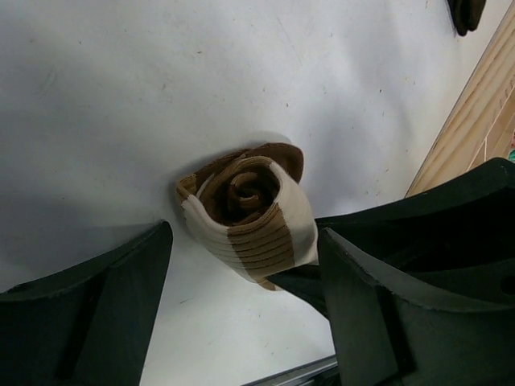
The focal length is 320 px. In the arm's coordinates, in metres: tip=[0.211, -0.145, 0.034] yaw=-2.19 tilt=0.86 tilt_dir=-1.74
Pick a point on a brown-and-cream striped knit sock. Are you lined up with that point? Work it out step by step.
Brown-and-cream striped knit sock: at (245, 205)
Going straight down, the gripper lands at: (230, 223)
Offset right in the image ≈ 0.007 m
Offset up in the image ≈ 0.010 m
Image right, in the arm's axes = (cos(yaw), sin(yaw)) = (cos(-2.19), sin(-2.19)) = (-0.580, -0.814)
Image up, in the arm's axes = (-sin(yaw), cos(yaw)) = (0.814, -0.580)
Move = offset right · image right + offset up · image up = 0.007 · (-0.580, -0.814) + 0.010 · (0.814, -0.580) = (0.004, -0.011) m
Goal = tip + move = (0.211, -0.145) + (0.004, -0.011) = (0.215, -0.156) m
Length of the move = √(0.004² + (-0.011)²) = 0.012 m
Lined up (within 0.02 m)? 0.012 < 0.02, so yes
